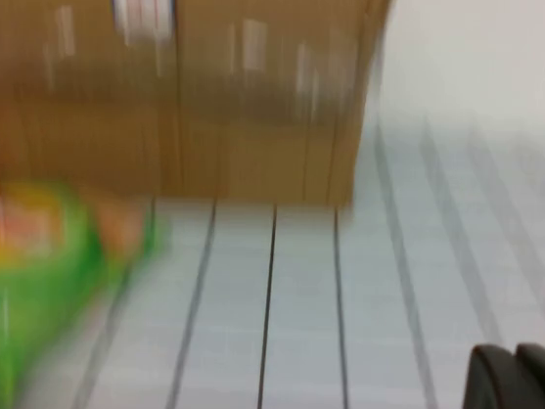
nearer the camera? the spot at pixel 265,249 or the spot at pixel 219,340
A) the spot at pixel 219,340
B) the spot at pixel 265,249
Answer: A) the spot at pixel 219,340
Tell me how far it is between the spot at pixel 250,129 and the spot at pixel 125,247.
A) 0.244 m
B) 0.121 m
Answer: B) 0.121 m
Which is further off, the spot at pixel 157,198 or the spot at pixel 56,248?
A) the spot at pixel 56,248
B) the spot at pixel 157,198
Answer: B) the spot at pixel 157,198
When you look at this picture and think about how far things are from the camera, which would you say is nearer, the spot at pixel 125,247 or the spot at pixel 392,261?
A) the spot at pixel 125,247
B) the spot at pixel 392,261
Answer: A) the spot at pixel 125,247
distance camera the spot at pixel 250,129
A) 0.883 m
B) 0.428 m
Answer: B) 0.428 m
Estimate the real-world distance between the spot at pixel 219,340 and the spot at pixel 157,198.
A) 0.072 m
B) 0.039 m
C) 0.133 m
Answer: C) 0.133 m
